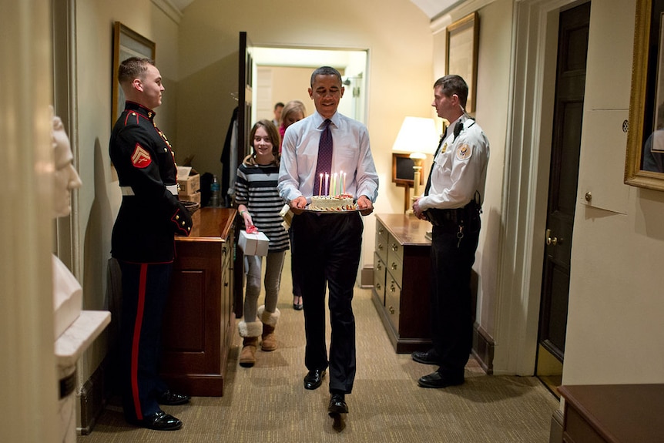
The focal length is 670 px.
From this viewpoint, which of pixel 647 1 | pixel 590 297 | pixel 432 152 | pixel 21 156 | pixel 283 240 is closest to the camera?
pixel 21 156

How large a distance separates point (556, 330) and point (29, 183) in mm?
3159

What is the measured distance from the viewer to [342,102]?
7.48 metres

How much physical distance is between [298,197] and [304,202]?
4 cm

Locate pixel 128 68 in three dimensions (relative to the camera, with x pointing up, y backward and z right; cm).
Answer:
(67, -295, -89)

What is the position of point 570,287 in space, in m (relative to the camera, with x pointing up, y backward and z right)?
(-0.28, -2.81, 1.00)

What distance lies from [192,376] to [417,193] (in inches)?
92.0

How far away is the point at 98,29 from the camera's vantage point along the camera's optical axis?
3.10m

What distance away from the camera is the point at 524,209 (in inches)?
144

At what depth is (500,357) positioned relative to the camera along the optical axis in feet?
12.5

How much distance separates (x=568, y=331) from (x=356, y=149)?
128 cm

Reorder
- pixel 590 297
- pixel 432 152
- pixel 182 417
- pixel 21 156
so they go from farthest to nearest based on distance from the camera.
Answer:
pixel 432 152
pixel 182 417
pixel 590 297
pixel 21 156

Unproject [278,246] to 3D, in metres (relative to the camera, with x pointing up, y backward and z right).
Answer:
(-0.15, -4.01, -0.32)

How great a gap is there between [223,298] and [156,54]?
1870 millimetres

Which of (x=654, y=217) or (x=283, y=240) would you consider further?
(x=283, y=240)

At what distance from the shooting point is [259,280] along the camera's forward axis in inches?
159

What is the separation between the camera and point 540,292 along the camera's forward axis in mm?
3730

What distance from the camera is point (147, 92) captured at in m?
2.98

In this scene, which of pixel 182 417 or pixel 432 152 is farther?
pixel 432 152

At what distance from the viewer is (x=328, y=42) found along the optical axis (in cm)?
546

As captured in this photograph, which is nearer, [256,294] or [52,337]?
[52,337]

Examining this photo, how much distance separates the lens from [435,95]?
3.67 metres

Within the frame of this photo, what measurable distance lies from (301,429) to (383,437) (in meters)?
0.38
